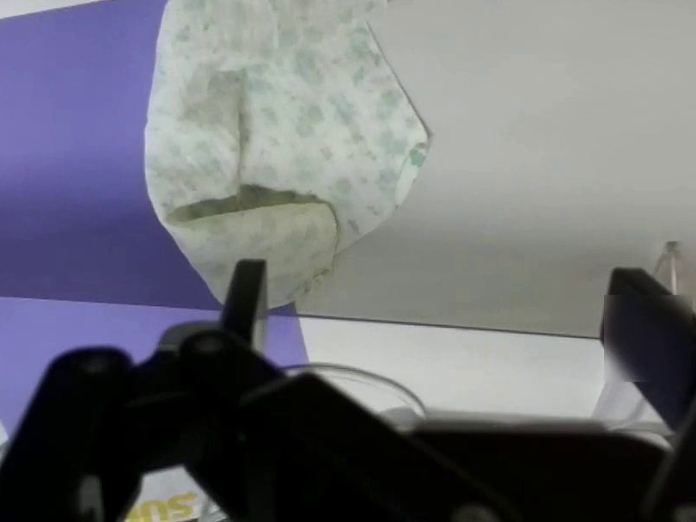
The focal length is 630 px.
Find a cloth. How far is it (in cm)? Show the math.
Location: (289, 138)
Edges: (149, 104), (411, 104)
Apparent span = 411 − 149 = 262 px
Actual span ≈ 18.7 cm
Distance = focal length × actual span ÷ apparent span = 630 × 18.7 ÷ 262 = 45.0 cm
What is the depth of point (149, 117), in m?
0.407
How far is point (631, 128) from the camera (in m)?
0.495
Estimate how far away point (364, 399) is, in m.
0.566
